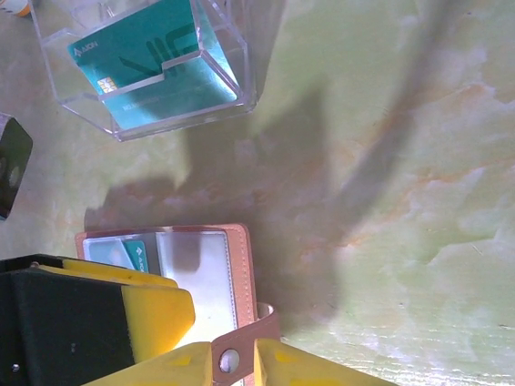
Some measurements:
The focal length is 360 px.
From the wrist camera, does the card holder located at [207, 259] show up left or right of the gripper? left
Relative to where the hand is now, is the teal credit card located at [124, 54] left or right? left
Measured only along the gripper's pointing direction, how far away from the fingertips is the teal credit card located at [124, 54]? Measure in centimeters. 13.2
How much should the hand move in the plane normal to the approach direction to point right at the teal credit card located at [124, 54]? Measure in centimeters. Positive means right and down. [-5.5, -7.3]
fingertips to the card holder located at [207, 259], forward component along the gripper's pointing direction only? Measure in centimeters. 10.1
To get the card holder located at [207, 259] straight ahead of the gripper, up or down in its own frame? down
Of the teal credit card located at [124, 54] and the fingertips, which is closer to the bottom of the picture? the fingertips
